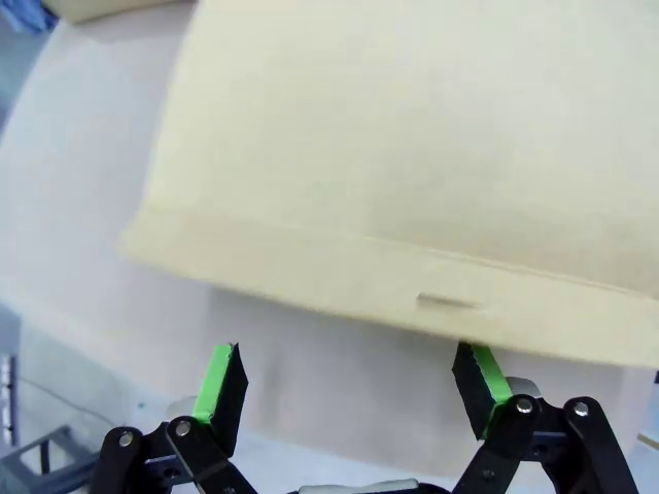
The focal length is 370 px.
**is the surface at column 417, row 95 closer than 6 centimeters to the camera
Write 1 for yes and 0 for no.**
0

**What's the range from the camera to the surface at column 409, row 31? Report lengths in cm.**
~12.0 centimeters

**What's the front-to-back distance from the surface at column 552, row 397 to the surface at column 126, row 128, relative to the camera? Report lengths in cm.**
~7.1 centimeters

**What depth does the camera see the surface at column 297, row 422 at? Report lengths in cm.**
~19.5 centimeters

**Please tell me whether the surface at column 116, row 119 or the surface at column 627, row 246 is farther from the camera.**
the surface at column 116, row 119

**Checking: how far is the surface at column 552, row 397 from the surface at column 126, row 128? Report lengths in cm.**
~33.6 centimeters

